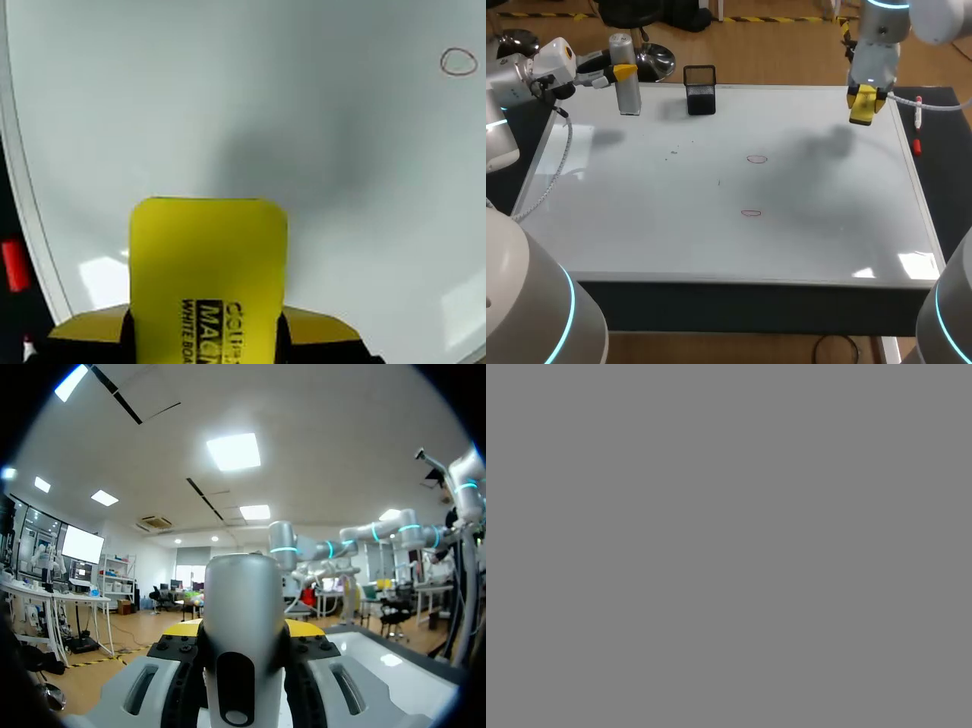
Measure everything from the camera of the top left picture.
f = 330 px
The yellow block eraser at pixel (208, 255) appears at a camera distance of 95 millimetres.
The camera is separated from the surface at (457, 201) by 220 millimetres.
A straight line from the surface at (105, 246) to the surface at (457, 201) would be 261 millimetres long.
Seen from the camera, the surface at (249, 39) lies at a depth of 209 millimetres.
From the viewpoint of this photo, the surface at (105, 246) is 200 millimetres away.
The surface at (232, 45) sits 208 millimetres from the camera.
The yellow block eraser at pixel (208, 255) and the surface at (304, 125) sit about 139 millimetres from each other.
